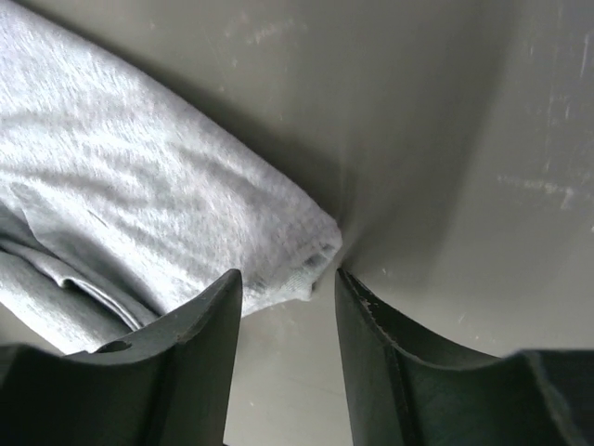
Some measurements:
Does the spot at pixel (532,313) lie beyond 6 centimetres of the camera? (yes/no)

Yes.

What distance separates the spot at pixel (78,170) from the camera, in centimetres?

16.0 centimetres.

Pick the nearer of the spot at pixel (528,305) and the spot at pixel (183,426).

The spot at pixel (183,426).

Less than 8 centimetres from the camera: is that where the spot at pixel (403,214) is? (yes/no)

No.

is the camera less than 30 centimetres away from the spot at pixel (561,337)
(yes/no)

Yes.

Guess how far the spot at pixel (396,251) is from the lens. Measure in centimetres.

12.8 centimetres.

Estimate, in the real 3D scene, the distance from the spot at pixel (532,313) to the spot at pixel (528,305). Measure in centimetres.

0.4 centimetres.

